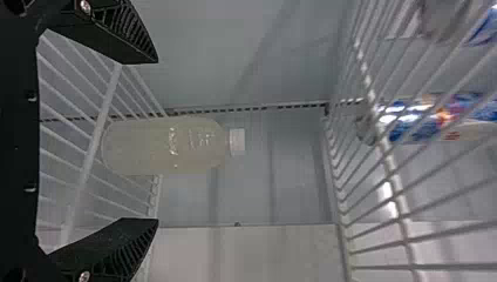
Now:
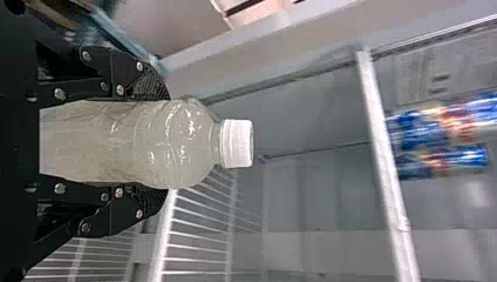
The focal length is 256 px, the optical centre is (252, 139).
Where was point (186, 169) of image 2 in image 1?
moved
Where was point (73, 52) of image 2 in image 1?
moved
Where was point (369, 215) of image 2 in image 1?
[310, 204]
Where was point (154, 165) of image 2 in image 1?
moved
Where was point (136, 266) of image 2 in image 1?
out of view
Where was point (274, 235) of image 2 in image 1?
[167, 233]
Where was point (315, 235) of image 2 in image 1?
[234, 232]
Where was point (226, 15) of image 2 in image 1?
out of view
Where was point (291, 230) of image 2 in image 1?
[195, 226]
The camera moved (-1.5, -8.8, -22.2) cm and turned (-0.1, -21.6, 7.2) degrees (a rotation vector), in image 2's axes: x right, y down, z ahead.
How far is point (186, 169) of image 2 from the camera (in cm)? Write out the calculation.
Match in image 1: it moved, so can't triangulate
Depth by eye ≈ 14.9 cm
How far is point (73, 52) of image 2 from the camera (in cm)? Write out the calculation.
Match in image 1: it moved, so can't triangulate
Depth by eye ≈ 11.2 cm
